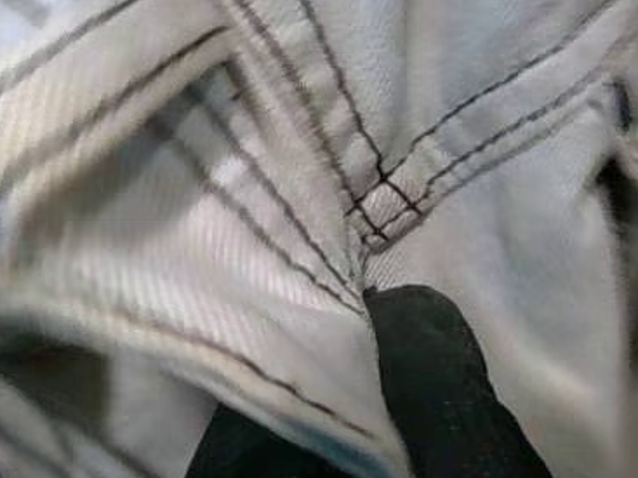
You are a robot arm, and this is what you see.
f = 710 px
**How far does the camera sit from the spot at pixel (376, 18)? In centimeters, please. Format: JSON**
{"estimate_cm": 9.2}

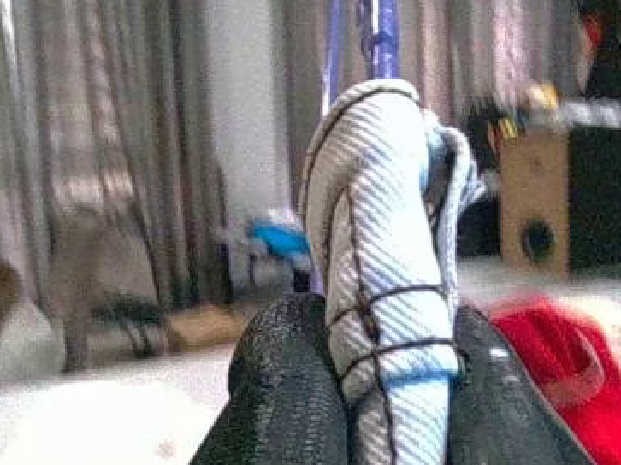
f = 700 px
**How far does the camera sit from the spot at pixel (293, 306)? In centimeters, please. Format: JSON**
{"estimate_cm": 8.2}

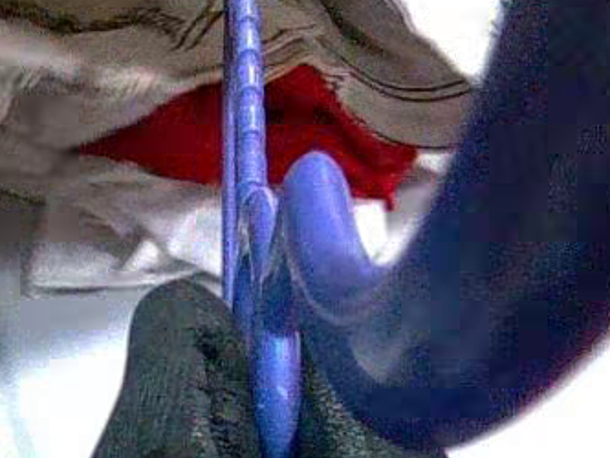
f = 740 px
**How far does the camera sit from the spot at pixel (398, 222)? In centimeters, please. Format: JSON**
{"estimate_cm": 33.7}

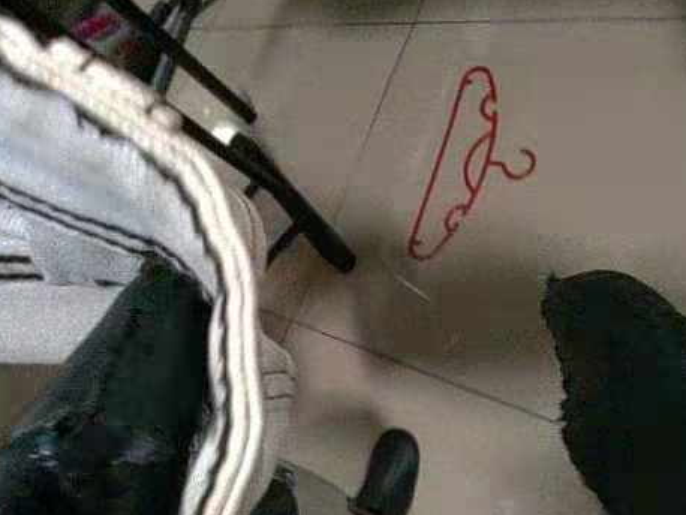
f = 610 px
**How far does the camera sit from the spot at pixel (463, 216)? In centimeters, please. Format: JSON**
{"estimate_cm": 87.5}

